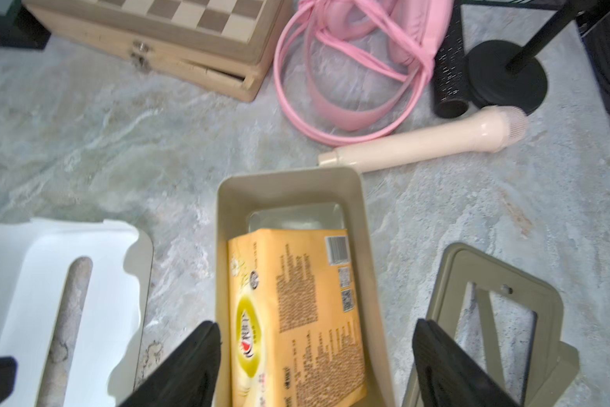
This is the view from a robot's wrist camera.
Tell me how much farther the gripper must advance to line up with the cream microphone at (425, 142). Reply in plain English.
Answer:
About 22.0 centimeters along the axis.
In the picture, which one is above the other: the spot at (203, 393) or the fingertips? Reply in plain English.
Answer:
In the picture, the fingertips are above the spot at (203, 393).
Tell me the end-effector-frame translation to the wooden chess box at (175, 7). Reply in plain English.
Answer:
It needs 15.6 centimeters to the left, 12.2 centimeters up and 27.9 centimeters forward.
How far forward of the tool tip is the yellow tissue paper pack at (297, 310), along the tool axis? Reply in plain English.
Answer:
6.8 centimeters forward.
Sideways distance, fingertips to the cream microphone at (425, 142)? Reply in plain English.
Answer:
About 12.3 centimeters to the right, I think.
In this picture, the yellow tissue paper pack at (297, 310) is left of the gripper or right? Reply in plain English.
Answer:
Left!
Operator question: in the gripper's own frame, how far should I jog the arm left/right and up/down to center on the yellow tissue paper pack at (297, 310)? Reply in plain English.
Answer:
To center the yellow tissue paper pack at (297, 310) on the tool axis, the gripper moves 1.2 centimeters to the left and 7.1 centimeters down.
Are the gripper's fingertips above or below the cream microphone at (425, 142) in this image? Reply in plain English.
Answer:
The gripper's fingertips appear below the cream microphone at (425, 142) in the image.
